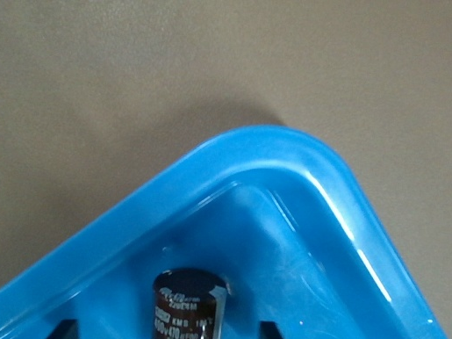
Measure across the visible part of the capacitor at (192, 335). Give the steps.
Actual size ≈ 2.6 cm
Edges: (151, 332), (219, 337)
Size in the image = sqrt((219 - 151)^2 + (337 - 332)^2) = 68 px
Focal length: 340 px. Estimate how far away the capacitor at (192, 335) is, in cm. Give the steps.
Depth = focal length * actual size / size in the image = 340 * 2.6 / 68 = 13.0 cm
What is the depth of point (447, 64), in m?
0.128
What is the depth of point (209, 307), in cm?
12.5
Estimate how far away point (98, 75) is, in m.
0.129
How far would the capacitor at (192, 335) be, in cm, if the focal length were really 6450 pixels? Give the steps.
Depth = focal length * actual size / size in the image = 6450 * 2.6 / 68 = 246.6 cm
